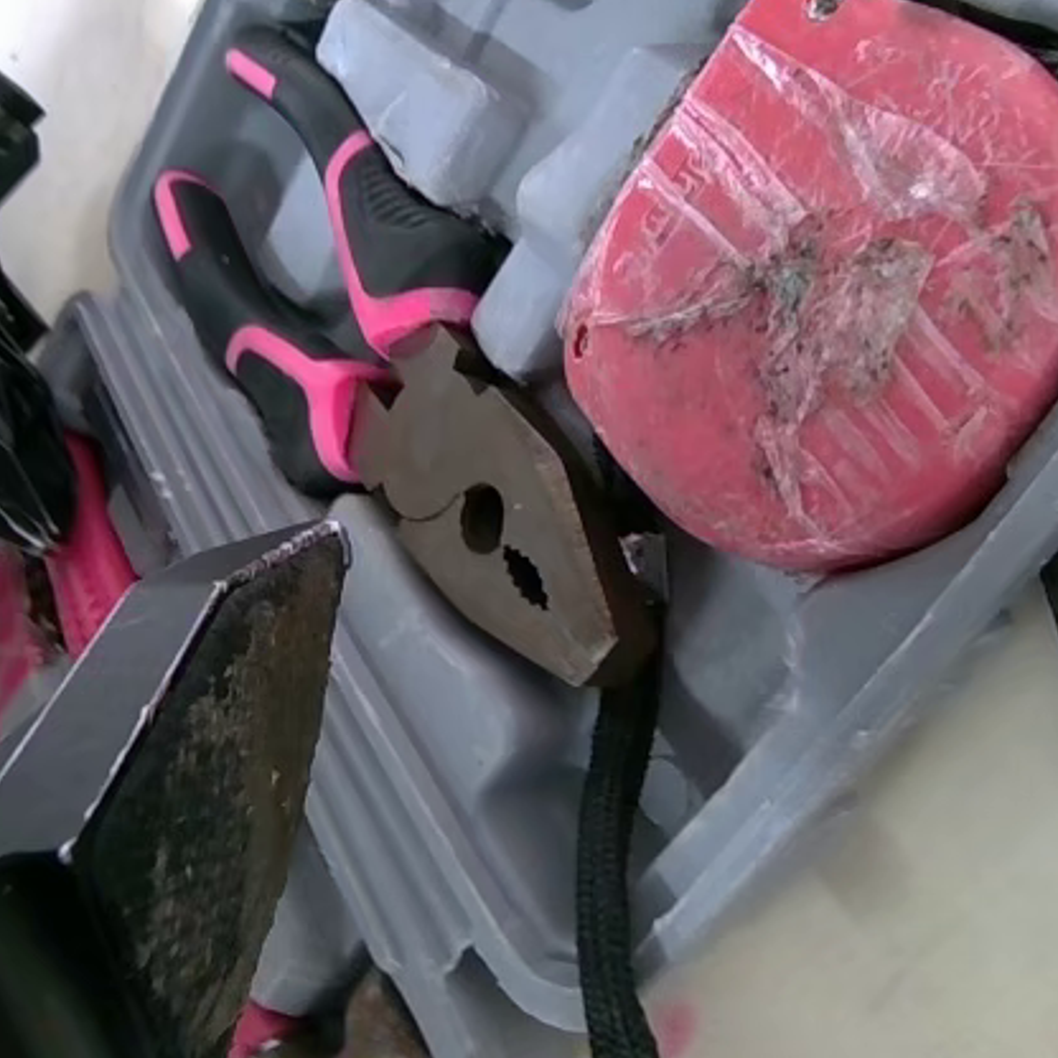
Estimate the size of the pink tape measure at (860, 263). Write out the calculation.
True size ≈ 5.3 cm
Edges: (682, 528), (1009, 43)
Size in the image = √((1009 − 682)² + (528 − 43)²) = 585 px
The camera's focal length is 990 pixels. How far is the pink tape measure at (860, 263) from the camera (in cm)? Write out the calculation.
Depth = focal length × true size ÷ size in the image = 990 × 5.3 ÷ 585 = 9.0 cm
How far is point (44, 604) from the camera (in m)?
0.212
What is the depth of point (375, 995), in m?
0.124
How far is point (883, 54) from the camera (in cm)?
9.3
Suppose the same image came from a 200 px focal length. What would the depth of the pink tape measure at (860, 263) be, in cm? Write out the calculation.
Depth = focal length × true size ÷ size in the image = 200 × 5.3 ÷ 585 = 1.8 cm
